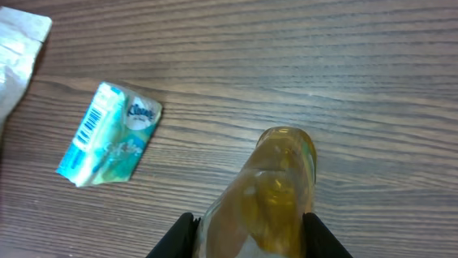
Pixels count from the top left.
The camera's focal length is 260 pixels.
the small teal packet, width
5.5 cm

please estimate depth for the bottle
7.9 cm

